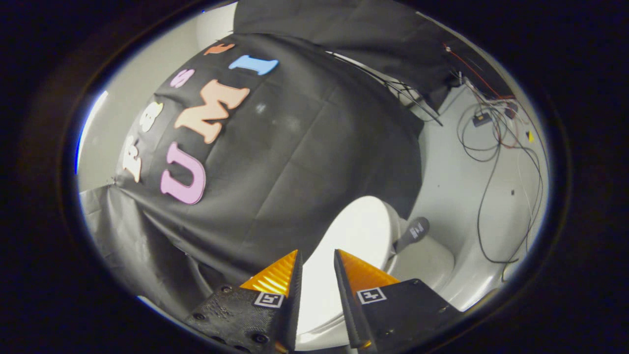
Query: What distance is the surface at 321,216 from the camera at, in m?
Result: 0.602
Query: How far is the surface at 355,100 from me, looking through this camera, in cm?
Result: 59.1
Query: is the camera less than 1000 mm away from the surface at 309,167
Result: yes
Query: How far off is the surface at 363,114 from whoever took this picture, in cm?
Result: 59.8
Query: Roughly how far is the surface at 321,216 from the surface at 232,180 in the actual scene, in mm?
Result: 402
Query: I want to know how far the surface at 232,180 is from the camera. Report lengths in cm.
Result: 58.9
